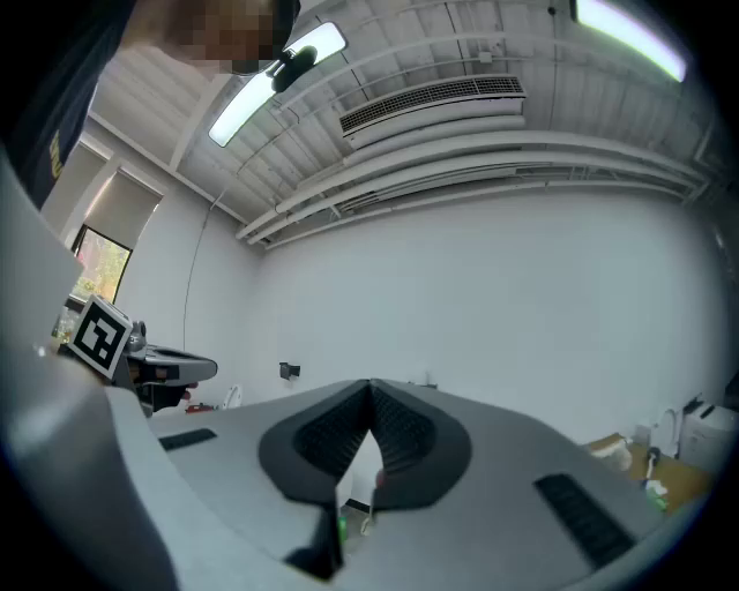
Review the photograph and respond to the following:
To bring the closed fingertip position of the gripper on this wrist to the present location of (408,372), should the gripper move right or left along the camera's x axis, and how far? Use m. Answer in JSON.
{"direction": "right", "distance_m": 0.250}

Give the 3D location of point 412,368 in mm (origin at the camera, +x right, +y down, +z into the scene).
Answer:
(269, 471, 1000)

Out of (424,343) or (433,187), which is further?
(433,187)

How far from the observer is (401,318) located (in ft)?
3.747

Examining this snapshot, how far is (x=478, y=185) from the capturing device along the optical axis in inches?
46.51

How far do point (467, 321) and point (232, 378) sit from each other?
2547mm

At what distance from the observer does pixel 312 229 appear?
1845 millimetres

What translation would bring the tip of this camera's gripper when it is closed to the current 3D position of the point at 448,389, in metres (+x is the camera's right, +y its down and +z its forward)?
(0.463, 0.506, 0.763)

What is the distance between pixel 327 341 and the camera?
1.343 m

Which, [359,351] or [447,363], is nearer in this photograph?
[447,363]

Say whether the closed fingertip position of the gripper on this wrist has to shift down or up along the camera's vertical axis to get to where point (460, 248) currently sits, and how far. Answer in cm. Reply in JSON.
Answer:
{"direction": "up", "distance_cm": 35.6}

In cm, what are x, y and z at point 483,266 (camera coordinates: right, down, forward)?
(74.1, -17.0, 100.3)

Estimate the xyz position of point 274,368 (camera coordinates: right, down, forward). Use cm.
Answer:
(-93.5, 75.8, 151.3)

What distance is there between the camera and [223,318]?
175.9cm

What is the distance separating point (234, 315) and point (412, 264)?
7.213 ft

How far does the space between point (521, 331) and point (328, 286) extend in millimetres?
1457

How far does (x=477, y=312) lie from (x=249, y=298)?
8.439ft

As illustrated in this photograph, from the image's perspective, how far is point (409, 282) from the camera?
1201 mm

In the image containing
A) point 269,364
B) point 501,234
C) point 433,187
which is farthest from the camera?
point 269,364

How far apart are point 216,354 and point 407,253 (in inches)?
92.49

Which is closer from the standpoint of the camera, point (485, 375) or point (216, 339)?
point (485, 375)

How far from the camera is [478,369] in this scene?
834mm

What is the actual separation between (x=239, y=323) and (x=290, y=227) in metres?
1.474

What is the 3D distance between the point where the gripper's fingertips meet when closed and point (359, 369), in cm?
115.2

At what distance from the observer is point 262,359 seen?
163.0cm

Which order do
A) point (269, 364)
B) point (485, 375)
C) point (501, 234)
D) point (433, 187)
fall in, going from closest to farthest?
point (485, 375) → point (501, 234) → point (433, 187) → point (269, 364)

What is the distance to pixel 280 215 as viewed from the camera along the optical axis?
1847mm
